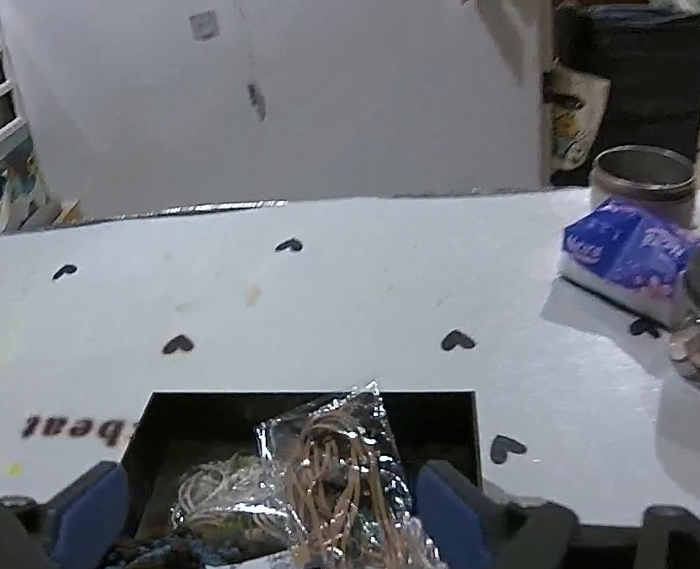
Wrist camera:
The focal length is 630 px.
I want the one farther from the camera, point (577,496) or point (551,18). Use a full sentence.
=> Checking point (577,496) against point (551,18), the farther from the camera turns out to be point (551,18).
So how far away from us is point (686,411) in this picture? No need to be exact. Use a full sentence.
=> The depth of point (686,411) is 40 centimetres.
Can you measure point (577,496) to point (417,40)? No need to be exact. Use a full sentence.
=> Going straight from point (577,496) to point (417,40) covers 103 centimetres.
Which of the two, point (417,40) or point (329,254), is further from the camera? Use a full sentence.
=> Ranking point (417,40) and point (329,254) by depth, the farther comes out as point (417,40).
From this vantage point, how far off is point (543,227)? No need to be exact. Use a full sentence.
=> Point (543,227) appears at a camera distance of 63 centimetres.
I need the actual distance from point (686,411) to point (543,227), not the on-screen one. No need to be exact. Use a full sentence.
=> The actual distance between point (686,411) and point (543,227) is close to 27 centimetres.
